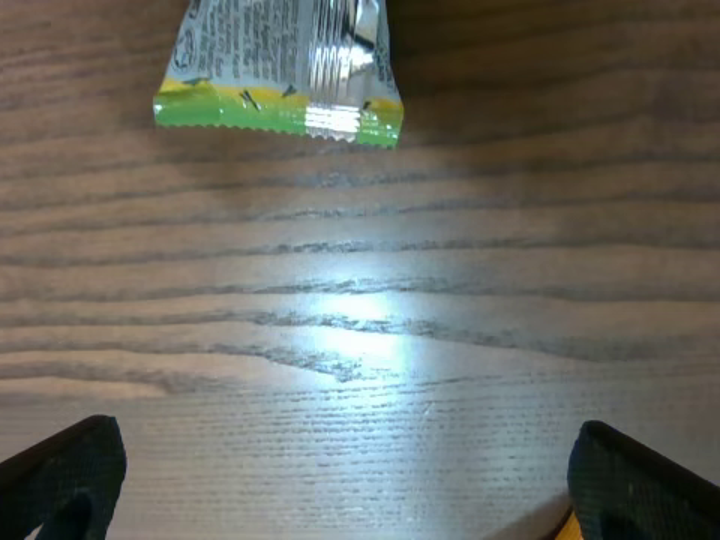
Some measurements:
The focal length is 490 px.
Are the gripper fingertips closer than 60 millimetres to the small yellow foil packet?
No

